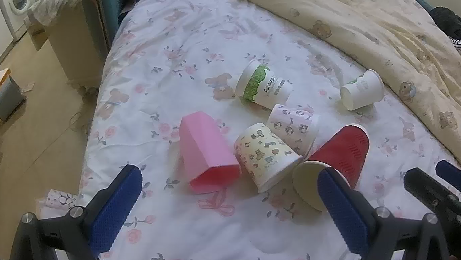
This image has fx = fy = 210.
Suppose the image is mirrored so that its top and bottom trade places. Is the red ribbed cup located at (339, 158) then on the right or left side?

right

If each half of the frame held a separate inventory, which half's inventory, left or right, would be missing the plain white cup located at (362, 94)?

left

If this photo were printed mirror-reversed across a two-page spread, which page would the red ribbed cup located at (339, 158) be on, right or left?

left

Turn the photo upside down with a half-turn. Is the plain white cup located at (362, 94) then to the right or left of the yellow patterned paper cup located at (267, 156)?

left

To move the view from the pink plastic cup located at (206, 151) over to the white patterned cup located at (293, 128), should the camera pan left or right?

right

In a horizontally mirrored copy of this shot, the white patterned cup located at (293, 128) sits on which side of the pink plastic cup located at (206, 151), left or right?

left

